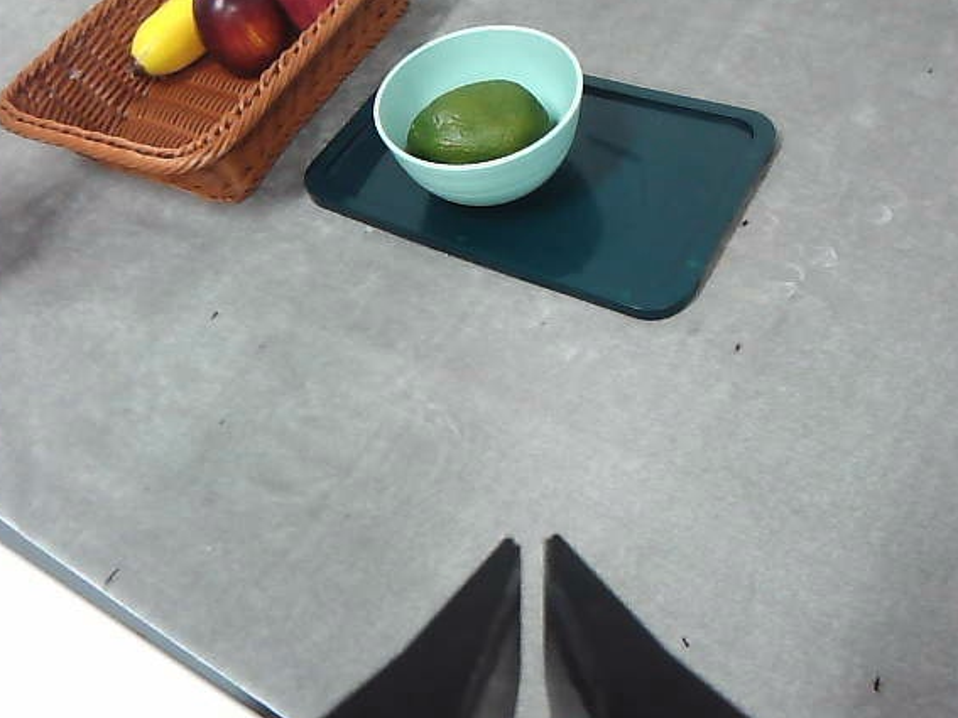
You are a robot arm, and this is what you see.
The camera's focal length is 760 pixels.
To grasp the teal bowl, the gripper must open about twelve centimetres.
The camera is separated from the dark tray by forty-four centimetres.
